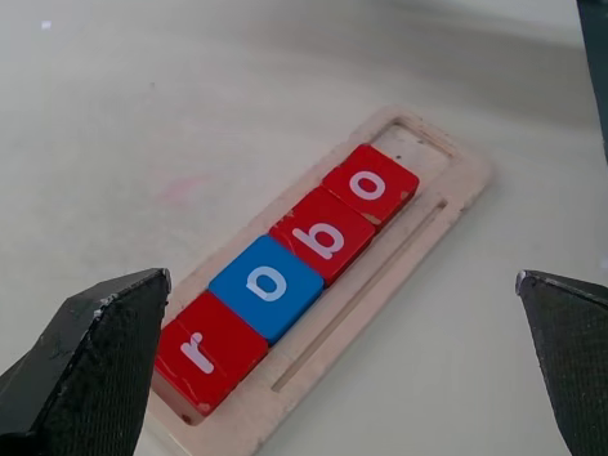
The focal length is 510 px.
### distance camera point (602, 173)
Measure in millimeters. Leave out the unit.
223

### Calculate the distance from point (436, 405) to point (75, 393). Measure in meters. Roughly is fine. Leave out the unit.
0.13

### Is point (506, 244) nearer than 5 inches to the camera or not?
no

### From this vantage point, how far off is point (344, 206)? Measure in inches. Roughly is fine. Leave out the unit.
8

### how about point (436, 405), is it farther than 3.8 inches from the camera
yes

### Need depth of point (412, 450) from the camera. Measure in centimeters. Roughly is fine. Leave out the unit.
15

